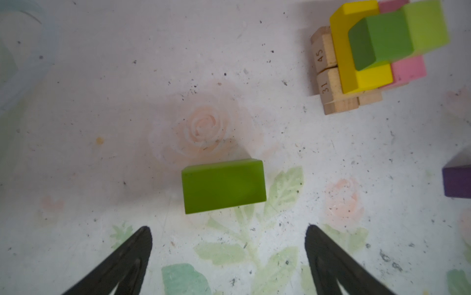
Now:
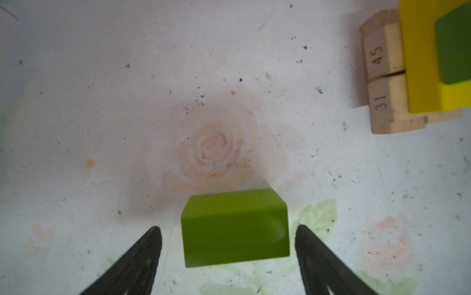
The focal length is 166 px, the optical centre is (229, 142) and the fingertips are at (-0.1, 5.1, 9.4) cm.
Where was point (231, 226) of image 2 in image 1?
[221, 178]
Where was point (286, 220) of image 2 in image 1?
[262, 172]
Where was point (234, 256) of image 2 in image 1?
[223, 203]
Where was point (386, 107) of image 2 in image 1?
[328, 90]
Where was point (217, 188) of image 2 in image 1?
[208, 159]
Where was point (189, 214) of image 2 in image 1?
[188, 170]
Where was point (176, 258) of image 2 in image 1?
[174, 221]
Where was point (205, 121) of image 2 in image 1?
[198, 106]
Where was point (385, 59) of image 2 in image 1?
[324, 57]
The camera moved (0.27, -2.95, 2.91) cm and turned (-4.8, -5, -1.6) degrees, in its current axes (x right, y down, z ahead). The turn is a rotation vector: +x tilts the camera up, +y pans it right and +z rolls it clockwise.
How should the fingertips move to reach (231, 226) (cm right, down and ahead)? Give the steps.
Match in image 1: (221, 178)
Lens distortion: small
Corrected for the turn = (221, 178) rotated by (4.8, 5, 1.6) degrees = (235, 164)
Disparity in y = 164 - 226 = -62 px
Pixels from centre = 164 - 142 = 22 px
Depth = (focal length * move down - pixels from centre * move ahead) / disparity = (166 * (-2.95) - 22 * 2.91) / (-62) = (-489.7 - 64.02) / (-62) = -553.72 / (-62) = 8.9 cm
Right of the camera ≈ 0.1 cm
Down from the camera ≈ 4.2 cm
Offset = (right, down, depth) - fingertips = (0.1, 4.2, 8.9) - (-0.1, 5.1, 9.4) = (0.2, -0.9, -0.5) cm
Between the fingers? yes
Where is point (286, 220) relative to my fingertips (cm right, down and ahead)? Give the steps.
Match in image 1: (262, 172)
Lens distortion: small
Corrected for the turn = (262, 172) rotated by (4.8, 5, 1.6) degrees = (276, 159)
Disparity in y = 159 - 220 = -61 px
Pixels from centre = 159 - 142 = 17 px
Depth = (focal length * move down - pixels from centre * move ahead) / disparity = (166 * (-2.95) - 17 * 2.91) / (-61) = (-489.7 - 49.47) / (-61) = -539.17 / (-61) = 8.8 cm
Right of the camera ≈ 3.0 cm
Down from the camera ≈ 3.9 cm
Offset = (right, down, depth) - fingertips = (3.0, 3.9, 8.8) - (-0.1, 5.1, 9.4) = (3.1, -1.2, -0.6) cm
Between the fingers? maybe
